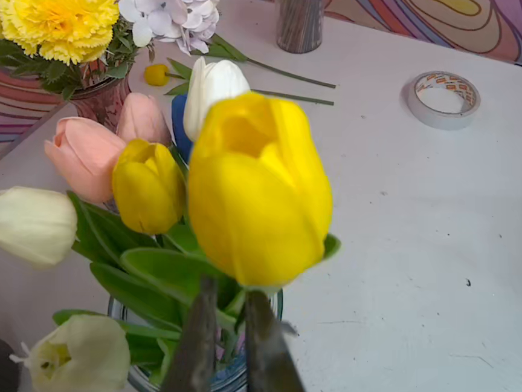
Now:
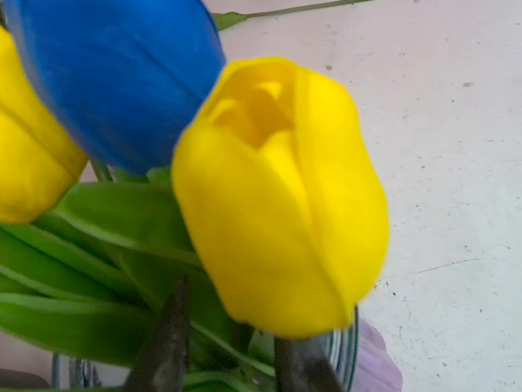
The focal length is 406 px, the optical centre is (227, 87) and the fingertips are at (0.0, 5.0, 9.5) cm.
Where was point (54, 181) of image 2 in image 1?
[172, 222]
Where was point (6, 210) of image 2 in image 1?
[152, 229]
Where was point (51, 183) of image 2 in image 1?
[171, 223]
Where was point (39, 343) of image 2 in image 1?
[111, 292]
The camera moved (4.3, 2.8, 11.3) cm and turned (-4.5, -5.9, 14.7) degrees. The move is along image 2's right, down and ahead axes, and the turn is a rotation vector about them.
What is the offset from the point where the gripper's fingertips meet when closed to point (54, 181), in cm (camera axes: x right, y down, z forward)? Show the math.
Match in image 1: (172, 222)
Lens distortion: small
Corrected for the turn = (172, 222) rotated by (4.5, 5.9, -14.7) degrees = (245, 191)
Shift in x = 245 - 54 = 191 px
Pixels from centre = 245 - 227 = 18 px
Depth = (focal length · move right - pixels from centre · move ahead) / shift = (406 · 4.3 - 18 · 11.3) / 191 = (1745.8 - 203.4) / 191 = 1542.4 / 191 = 8.1 cm
Right of the camera = (x - centre x) · depth / focal length = (54 - 227) · 8.1 / 406 = -3.5 cm
Down from the camera = (y - centre y) · depth / focal length = (181 - 87) · 8.1 / 406 = 1.9 cm
Offset = (right, down, depth) - fingertips = (-3.5, 1.9, 8.1) - (0.0, 5.0, 9.5) = (-3.5, -3.1, -1.4) cm
Between the fingers? no
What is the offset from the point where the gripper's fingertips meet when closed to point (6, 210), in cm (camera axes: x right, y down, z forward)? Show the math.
Match in image 1: (152, 229)
Lens distortion: small
Corrected for the turn = (152, 229) rotated by (4.5, 5.9, -14.7) degrees = (228, 202)
Shift in x = 228 - 6 = 222 px
Pixels from centre = 228 - 227 = 1 px
Depth = (focal length · move right - pixels from centre · move ahead) / shift = (406 · 4.3 - 1 · 11.3) / 222 = (1745.8 - 11.3) / 222 = 1734.5 / 222 = 7.8 cm
Right of the camera ≈ -4.3 cm
Down from the camera ≈ 2.2 cm
Offset = (right, down, depth) - fingertips = (-4.3, 2.2, 7.8) - (0.0, 5.0, 9.5) = (-4.3, -2.8, -1.7) cm
Between the fingers? no
